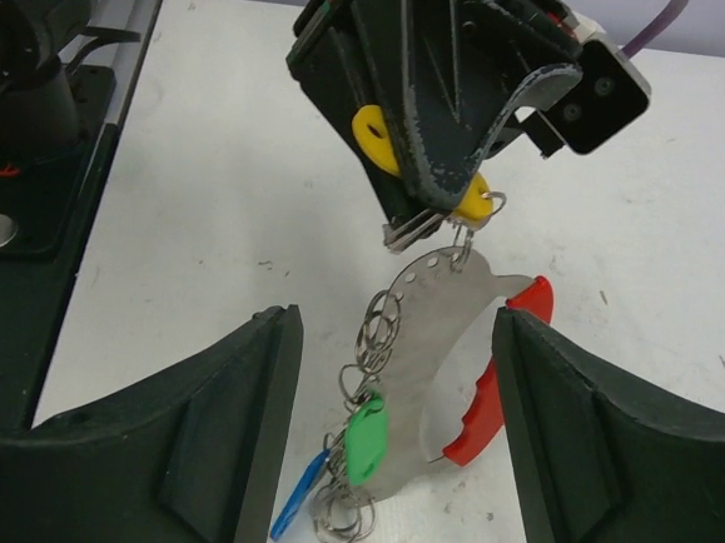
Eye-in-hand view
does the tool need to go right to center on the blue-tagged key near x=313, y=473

No

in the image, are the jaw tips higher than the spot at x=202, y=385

Yes.

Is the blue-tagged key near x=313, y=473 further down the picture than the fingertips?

Yes.

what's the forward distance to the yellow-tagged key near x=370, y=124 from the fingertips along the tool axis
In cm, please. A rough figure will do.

The forward distance from the fingertips along the gripper's pointing direction to the yellow-tagged key near x=370, y=124 is 3 cm.

